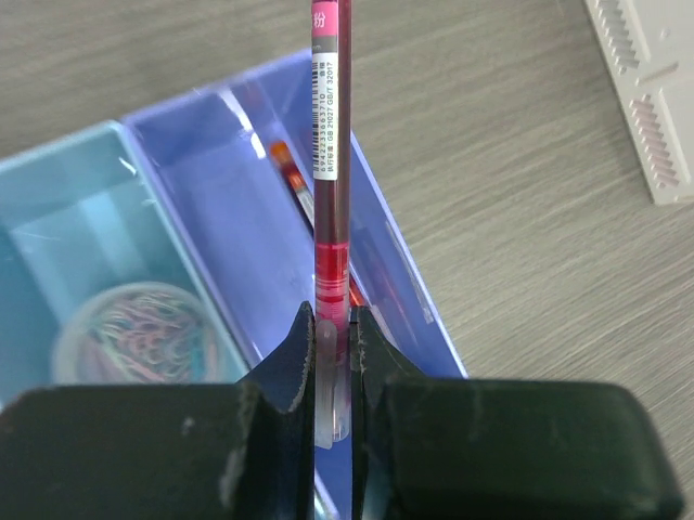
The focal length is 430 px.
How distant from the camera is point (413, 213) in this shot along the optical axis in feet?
0.810

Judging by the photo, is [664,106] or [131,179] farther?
[664,106]

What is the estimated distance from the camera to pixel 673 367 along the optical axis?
29.8 centimetres

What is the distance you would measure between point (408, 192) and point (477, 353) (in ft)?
0.348

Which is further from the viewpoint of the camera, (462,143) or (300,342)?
(462,143)

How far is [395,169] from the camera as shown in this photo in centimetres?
24.4

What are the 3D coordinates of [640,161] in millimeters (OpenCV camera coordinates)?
(201, -69, 290)

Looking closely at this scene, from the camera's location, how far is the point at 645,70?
26.1cm

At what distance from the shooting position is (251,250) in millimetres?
221

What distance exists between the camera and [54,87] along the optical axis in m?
0.200

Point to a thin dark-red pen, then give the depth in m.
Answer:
[330,151], 0.107 m

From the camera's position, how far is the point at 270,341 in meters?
0.223

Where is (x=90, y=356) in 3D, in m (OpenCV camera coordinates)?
(-0.103, 0.038, 0.168)

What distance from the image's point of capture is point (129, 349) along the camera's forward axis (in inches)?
6.78

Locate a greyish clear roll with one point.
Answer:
[141,330]

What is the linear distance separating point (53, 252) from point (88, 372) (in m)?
0.067

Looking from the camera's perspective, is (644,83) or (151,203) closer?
(151,203)

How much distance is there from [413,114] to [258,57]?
0.091 m

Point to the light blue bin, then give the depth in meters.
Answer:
(64, 217), 0.199 meters

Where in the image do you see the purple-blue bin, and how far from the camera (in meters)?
(260, 206), 0.223 meters

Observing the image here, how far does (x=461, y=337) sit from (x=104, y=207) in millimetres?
205
